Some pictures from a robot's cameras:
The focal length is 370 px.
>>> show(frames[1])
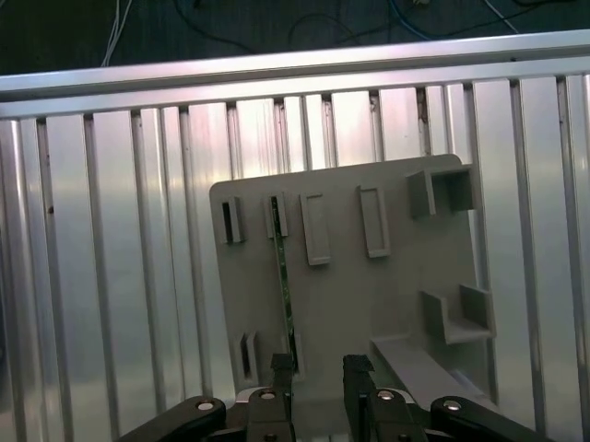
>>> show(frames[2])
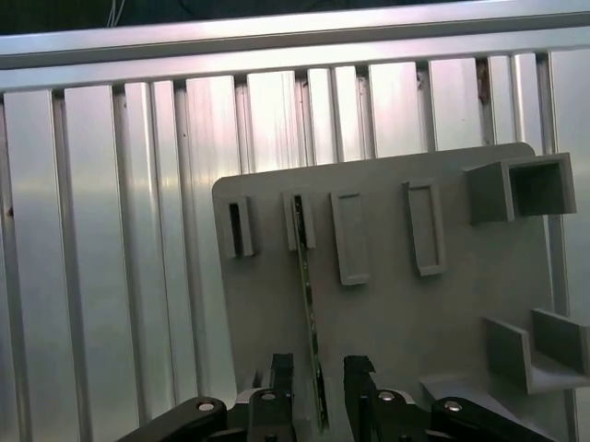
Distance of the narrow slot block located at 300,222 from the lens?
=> 211 mm
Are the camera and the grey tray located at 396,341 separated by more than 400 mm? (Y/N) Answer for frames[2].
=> N
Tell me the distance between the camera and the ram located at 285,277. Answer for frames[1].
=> 292 mm
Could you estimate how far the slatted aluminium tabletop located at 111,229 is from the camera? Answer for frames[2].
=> 237 mm
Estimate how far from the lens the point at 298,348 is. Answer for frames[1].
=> 278 mm
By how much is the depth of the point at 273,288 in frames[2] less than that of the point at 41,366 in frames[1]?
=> 71 mm
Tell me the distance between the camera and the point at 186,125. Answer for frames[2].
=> 239 mm
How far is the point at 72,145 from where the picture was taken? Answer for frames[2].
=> 236 mm
